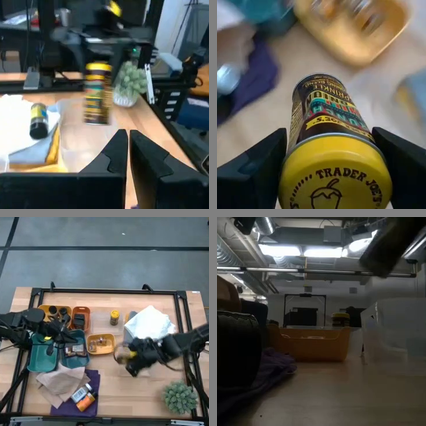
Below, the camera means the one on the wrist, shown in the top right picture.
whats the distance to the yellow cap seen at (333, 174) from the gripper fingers The separation between the fingertips and the yellow cap seen at (333, 174) measures 4.0 centimetres.
